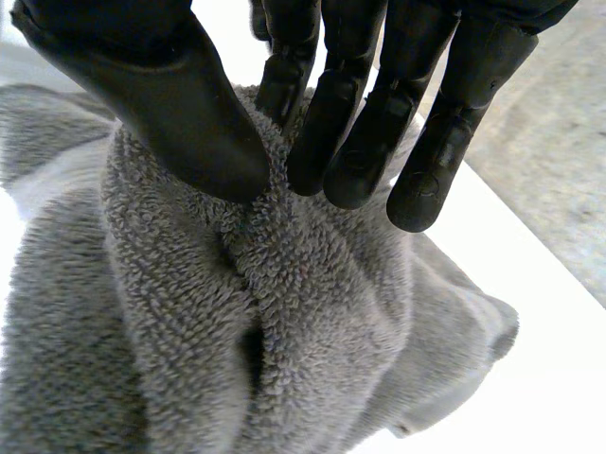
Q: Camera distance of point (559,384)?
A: 336 mm or so.
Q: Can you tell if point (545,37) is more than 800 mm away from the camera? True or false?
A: False.
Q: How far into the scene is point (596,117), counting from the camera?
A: About 547 mm.
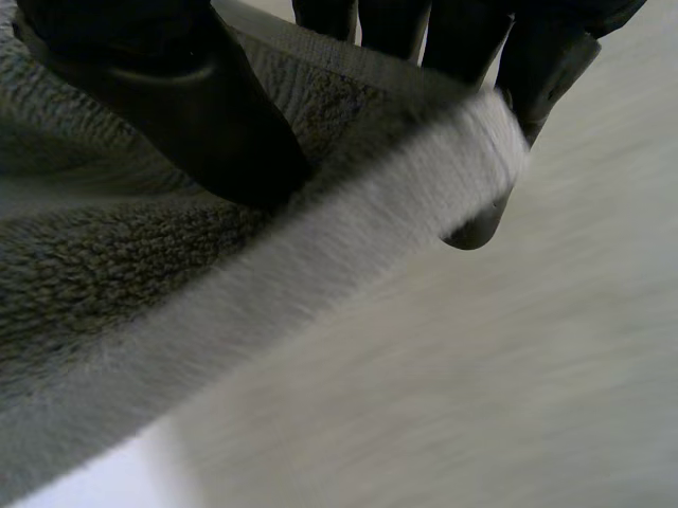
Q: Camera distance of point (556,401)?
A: 520 mm or so.
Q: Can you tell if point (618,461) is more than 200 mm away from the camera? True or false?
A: True.
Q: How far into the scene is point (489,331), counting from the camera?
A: About 531 mm.
